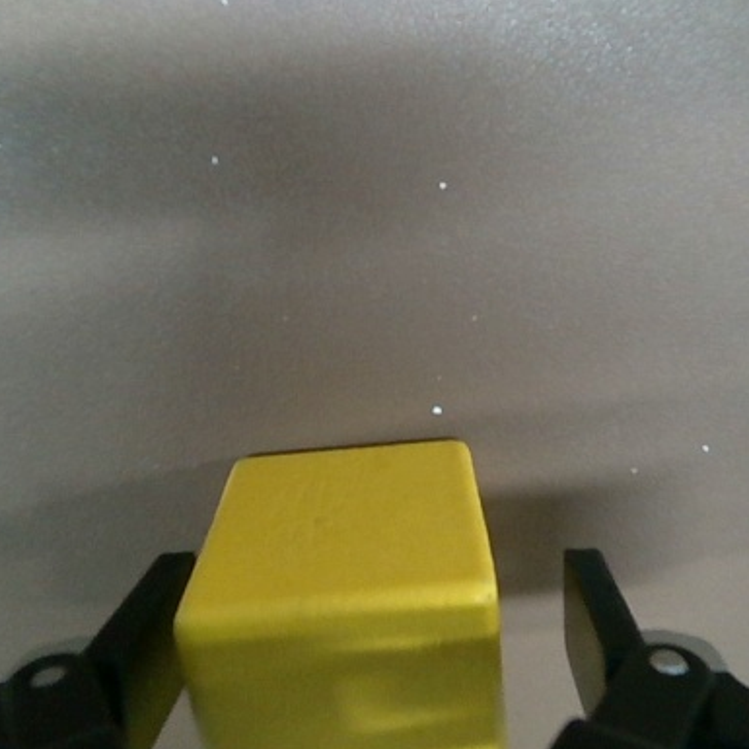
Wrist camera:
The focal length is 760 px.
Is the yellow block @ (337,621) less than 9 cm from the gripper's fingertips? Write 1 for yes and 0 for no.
1

